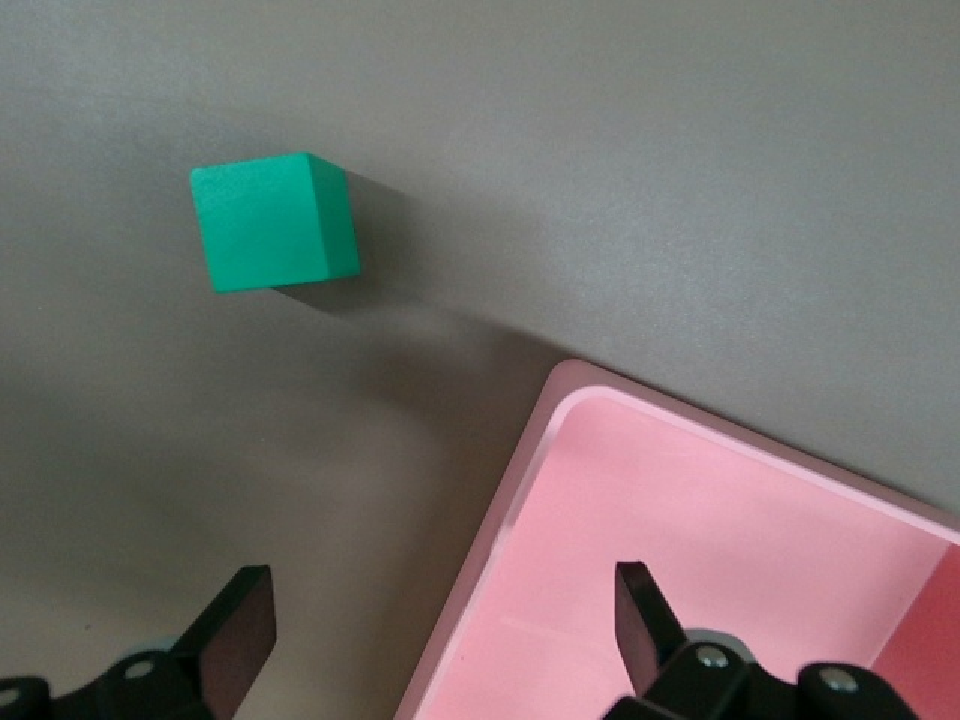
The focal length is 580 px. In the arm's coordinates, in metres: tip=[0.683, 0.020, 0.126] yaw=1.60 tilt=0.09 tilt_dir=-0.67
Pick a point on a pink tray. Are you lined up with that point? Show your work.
Pink tray: pixel (774, 548)
Spot straight below the gripper: (473, 438)
Gap right in the picture ≈ 0.149 m
Gap up in the picture ≈ -0.057 m
Picture right, in the arm's axes = (cos(yaw), sin(yaw)) = (cos(1.60), sin(1.60)) = (-0.029, 1.000)
Picture up, in the arm's axes = (-sin(yaw), cos(yaw)) = (-1.000, -0.029)
Move = gap right * picture right + gap up * picture up = 0.149 * (-0.029, 1.000) + (-0.057) * (-1.000, -0.029) = (0.053, 0.151) m
Goal = tip + move = (0.683, 0.020) + (0.053, 0.151) = (0.736, 0.171) m
Length of the move = sqrt(0.053^2 + 0.151^2) = 0.160 m
Lined up (within 0.02 m)? 0.160 >= 0.02, so no
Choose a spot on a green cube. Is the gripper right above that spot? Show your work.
Green cube: pixel (275, 213)
Spot straight below the gripper: (473, 438)
Gap right in the picture ≈ -0.070 m
Gap up in the picture ≈ 0.105 m
Picture right, in the arm's axes = (cos(yaw), sin(yaw)) = (cos(1.60), sin(1.60)) = (-0.029, 1.000)
Picture up, in the arm's axes = (-sin(yaw), cos(yaw)) = (-1.000, -0.029)
Move = gap right * picture right + gap up * picture up = -0.070 * (-0.029, 1.000) + 0.105 * (-1.000, -0.029) = (-0.103, -0.073) m
Goal = tip + move = (0.683, 0.020) + (-0.103, -0.073) = (0.580, -0.053) m
Length of the move = sqrt((-0.103)^2 + (-0.073)^2) = 0.126 m
Lined up (within 0.02 m)? 0.126 >= 0.02, so no
